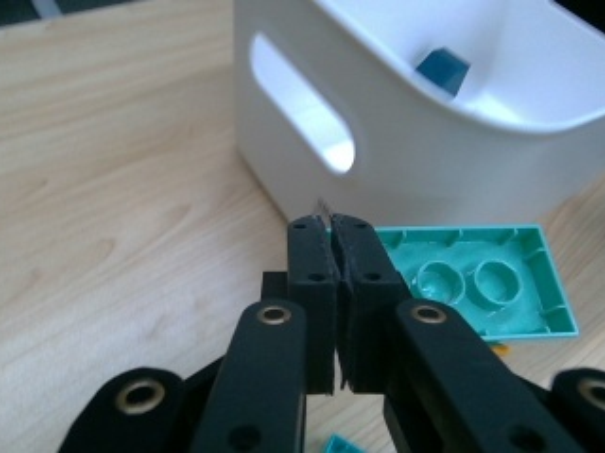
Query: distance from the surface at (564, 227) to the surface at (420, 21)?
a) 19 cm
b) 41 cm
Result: a
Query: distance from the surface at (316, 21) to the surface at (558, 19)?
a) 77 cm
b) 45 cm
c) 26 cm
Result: c
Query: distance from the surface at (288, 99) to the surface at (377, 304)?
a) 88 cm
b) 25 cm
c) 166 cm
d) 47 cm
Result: b
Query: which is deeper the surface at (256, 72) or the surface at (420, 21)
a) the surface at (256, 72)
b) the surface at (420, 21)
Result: b
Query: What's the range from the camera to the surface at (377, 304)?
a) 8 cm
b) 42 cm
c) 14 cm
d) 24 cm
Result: a
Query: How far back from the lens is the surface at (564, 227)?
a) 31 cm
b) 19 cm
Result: a
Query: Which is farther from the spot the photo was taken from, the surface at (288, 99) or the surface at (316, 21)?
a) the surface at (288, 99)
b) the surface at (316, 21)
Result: a
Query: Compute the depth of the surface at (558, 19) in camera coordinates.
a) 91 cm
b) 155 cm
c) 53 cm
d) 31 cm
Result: d
